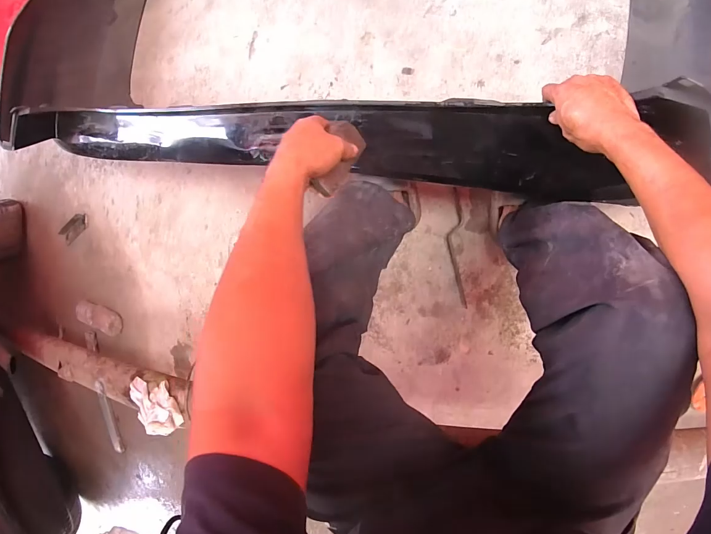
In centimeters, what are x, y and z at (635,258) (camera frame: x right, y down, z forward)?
(22.3, -1.1, 24.3)

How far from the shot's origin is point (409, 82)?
715 millimetres

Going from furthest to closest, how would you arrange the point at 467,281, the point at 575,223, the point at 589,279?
1. the point at 467,281
2. the point at 575,223
3. the point at 589,279

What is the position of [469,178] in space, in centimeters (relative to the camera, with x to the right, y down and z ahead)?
(16.0, -12.9, 51.6)

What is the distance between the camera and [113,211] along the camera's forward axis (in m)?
1.028

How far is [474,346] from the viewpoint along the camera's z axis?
2.447ft

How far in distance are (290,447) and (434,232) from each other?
581 millimetres

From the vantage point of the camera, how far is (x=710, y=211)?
191 millimetres

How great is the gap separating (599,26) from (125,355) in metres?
1.591

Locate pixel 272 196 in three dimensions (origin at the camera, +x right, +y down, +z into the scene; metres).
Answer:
(-0.076, -0.063, 0.331)

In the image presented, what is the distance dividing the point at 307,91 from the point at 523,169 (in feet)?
1.716

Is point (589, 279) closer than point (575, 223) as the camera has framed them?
Yes

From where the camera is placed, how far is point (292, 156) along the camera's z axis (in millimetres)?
360

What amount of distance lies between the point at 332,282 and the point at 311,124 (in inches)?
7.18

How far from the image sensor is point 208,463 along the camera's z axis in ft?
0.652

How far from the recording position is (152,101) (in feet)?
3.079

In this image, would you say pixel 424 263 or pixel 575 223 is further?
pixel 424 263

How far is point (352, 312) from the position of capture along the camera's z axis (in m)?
0.460

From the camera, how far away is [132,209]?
99.0 centimetres

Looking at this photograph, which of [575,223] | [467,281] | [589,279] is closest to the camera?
[589,279]

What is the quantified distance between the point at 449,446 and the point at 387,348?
0.399 meters

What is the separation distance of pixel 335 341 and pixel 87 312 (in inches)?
42.99
